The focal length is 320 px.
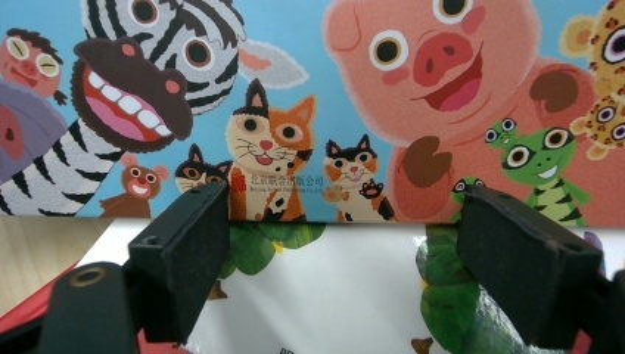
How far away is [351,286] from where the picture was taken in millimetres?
106

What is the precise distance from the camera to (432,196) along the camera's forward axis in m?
0.090

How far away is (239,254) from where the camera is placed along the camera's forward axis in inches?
4.10

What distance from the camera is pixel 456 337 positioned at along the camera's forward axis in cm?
9.8

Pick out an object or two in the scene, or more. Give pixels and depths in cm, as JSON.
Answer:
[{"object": "cover", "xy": [310, 95], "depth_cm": 8.1}]

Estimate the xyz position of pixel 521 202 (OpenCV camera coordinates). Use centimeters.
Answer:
(5.1, 0.6, 7.7)

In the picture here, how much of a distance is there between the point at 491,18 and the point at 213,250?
3.40 inches

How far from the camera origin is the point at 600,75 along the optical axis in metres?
0.078

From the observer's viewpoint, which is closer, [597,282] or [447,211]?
[597,282]

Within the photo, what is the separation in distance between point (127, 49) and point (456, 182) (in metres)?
0.092

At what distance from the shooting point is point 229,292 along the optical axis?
106 mm

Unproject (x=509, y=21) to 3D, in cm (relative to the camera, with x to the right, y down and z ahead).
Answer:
(4.7, -3.7, 7.5)

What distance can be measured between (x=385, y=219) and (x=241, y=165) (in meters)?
0.044

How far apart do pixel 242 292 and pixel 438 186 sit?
7.0 cm

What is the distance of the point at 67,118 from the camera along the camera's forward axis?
0.282ft

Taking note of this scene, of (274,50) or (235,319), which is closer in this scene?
(274,50)

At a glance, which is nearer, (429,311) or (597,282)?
(597,282)

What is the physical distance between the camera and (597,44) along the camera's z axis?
8.0 centimetres
